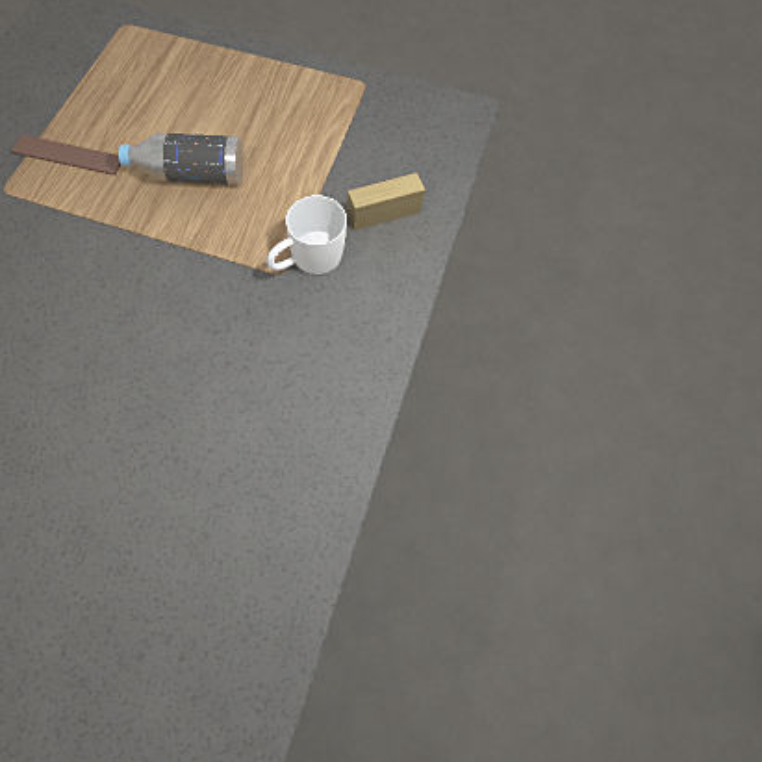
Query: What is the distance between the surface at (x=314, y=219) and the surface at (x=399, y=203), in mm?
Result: 121
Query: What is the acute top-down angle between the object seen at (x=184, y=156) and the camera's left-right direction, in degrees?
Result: 1
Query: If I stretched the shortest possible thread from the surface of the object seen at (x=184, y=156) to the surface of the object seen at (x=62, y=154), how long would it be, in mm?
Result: 21
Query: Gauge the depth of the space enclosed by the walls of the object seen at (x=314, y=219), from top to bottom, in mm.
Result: 74
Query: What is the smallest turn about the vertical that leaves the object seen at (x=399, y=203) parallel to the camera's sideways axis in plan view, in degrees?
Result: 20
